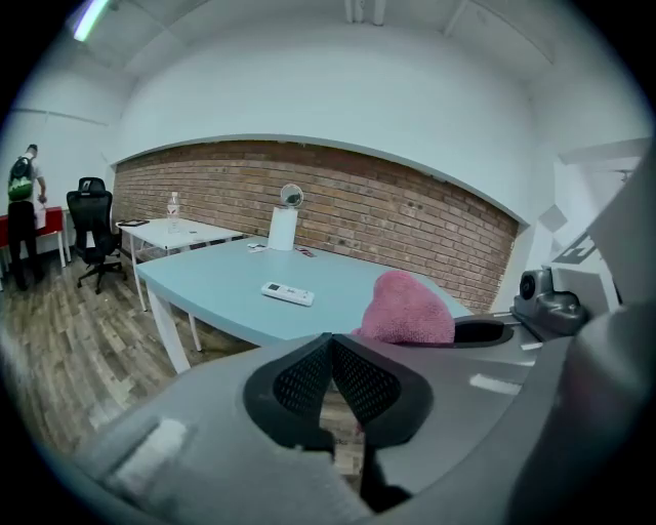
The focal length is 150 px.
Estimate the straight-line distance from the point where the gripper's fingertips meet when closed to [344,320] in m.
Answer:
0.25

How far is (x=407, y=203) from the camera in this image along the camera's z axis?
36.03 inches

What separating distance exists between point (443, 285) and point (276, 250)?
45.91 inches

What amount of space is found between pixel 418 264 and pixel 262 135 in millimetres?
1350

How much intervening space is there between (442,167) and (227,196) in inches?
58.35

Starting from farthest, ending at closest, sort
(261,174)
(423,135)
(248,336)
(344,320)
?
(261,174) → (423,135) → (344,320) → (248,336)

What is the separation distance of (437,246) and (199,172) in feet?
6.46

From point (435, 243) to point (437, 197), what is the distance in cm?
31.5

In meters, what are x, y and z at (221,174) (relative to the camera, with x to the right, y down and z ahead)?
(-0.848, -0.645, 0.977)

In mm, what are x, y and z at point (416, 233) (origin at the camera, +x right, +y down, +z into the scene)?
(571, -161, 946)

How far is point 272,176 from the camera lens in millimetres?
955

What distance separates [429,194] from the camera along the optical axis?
0.89m

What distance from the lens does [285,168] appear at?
938 millimetres

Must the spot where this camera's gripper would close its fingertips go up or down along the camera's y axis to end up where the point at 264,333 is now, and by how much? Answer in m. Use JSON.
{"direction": "down", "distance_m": 0.083}

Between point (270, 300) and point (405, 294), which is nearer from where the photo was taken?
point (405, 294)

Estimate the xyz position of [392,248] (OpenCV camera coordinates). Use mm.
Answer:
(405, -58, 980)

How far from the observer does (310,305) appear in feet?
1.18

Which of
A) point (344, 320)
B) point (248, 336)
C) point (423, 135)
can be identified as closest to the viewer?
point (248, 336)

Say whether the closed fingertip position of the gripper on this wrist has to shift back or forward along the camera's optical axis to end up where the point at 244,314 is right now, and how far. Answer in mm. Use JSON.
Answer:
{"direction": "forward", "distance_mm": 170}

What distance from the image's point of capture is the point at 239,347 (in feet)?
2.98

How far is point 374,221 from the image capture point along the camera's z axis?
0.96 metres

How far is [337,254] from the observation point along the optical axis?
100.2 cm

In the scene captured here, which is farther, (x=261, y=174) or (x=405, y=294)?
(x=261, y=174)

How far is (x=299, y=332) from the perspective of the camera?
27.0cm

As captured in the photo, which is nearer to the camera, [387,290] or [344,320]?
[387,290]

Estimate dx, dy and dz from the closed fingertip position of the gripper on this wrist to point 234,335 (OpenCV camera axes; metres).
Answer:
(-0.201, 0.103, 0.151)

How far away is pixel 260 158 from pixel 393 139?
0.88m
